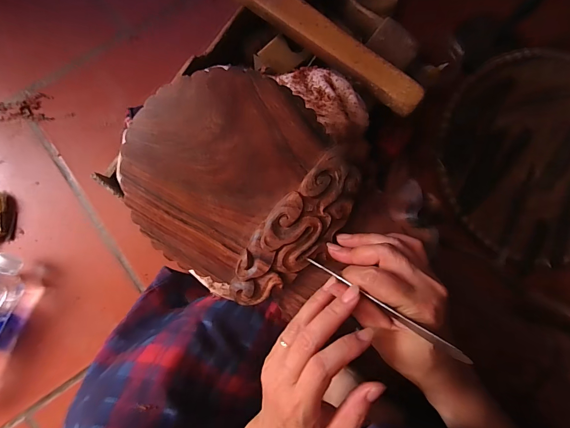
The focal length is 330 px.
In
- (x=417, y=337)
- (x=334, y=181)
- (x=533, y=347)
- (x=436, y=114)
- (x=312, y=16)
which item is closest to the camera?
(x=417, y=337)

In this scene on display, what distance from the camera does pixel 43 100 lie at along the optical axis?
1.733 feet

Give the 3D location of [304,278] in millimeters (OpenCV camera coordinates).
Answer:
(18, 58, 291)

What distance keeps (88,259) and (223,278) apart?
1.060 ft

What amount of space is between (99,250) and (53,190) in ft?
0.385

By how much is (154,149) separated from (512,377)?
393 millimetres

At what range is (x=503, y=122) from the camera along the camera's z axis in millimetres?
530

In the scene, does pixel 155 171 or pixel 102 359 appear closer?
pixel 155 171

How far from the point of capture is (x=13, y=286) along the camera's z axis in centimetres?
48.3

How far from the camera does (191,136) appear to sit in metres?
0.264

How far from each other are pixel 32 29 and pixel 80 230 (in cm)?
32.2

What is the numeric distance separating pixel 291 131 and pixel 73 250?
425 mm

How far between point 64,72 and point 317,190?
50.3 centimetres

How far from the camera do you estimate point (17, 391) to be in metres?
0.485

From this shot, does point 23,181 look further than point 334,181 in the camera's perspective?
Yes

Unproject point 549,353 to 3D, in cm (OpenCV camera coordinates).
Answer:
(27.4, 14.4, 32.5)

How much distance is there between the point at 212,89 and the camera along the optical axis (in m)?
0.261

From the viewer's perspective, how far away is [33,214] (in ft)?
1.683

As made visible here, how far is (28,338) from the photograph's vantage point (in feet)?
1.609

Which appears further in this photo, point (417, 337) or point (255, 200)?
point (255, 200)

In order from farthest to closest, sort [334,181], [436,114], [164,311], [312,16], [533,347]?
[436,114] → [164,311] → [312,16] → [533,347] → [334,181]

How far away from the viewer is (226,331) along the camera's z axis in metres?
0.367

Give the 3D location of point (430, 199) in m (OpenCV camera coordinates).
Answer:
(0.137, -0.014, 0.300)
